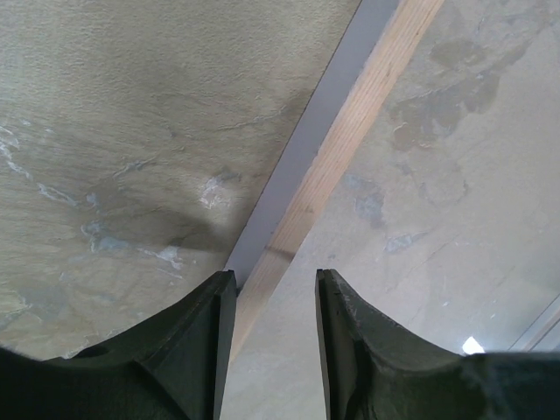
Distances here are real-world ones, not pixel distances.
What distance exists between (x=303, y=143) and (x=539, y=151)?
14.9 cm

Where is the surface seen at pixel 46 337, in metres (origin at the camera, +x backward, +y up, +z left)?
(-0.153, -0.051, 0.093)

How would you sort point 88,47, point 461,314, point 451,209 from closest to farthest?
point 88,47
point 451,209
point 461,314

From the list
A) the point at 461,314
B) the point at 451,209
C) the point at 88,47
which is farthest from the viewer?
the point at 461,314

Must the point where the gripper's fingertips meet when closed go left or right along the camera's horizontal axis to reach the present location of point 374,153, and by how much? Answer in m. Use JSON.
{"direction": "right", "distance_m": 0.042}

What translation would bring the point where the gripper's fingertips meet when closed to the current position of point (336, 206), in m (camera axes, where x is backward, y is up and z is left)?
(-0.023, 0.028, -0.027)

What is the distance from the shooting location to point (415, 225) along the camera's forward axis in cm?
19.8

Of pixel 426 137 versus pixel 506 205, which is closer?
pixel 426 137

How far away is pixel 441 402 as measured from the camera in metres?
0.039

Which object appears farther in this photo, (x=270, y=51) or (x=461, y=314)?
(x=461, y=314)

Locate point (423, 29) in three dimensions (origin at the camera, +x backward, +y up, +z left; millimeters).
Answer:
(-136, 67, -53)

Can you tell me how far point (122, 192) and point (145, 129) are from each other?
2.4cm

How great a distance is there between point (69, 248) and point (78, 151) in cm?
3.7

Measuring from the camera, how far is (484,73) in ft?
0.526

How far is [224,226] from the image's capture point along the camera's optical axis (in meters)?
0.155

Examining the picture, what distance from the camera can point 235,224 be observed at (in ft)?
0.513

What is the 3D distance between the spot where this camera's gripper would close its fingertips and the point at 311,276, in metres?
0.045

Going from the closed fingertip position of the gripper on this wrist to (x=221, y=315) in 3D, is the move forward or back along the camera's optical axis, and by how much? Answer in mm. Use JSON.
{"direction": "back", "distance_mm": 33}

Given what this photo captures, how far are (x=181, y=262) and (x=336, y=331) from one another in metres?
0.078

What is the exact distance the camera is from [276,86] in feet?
0.432

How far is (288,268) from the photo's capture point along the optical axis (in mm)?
181

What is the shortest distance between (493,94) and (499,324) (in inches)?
8.72

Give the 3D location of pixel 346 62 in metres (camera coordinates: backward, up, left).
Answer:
(-0.133, 0.053, -0.024)

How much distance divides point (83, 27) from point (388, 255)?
0.546ft

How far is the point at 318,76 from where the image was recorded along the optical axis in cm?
13.5

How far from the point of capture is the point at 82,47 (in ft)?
0.350

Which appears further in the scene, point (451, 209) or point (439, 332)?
point (439, 332)
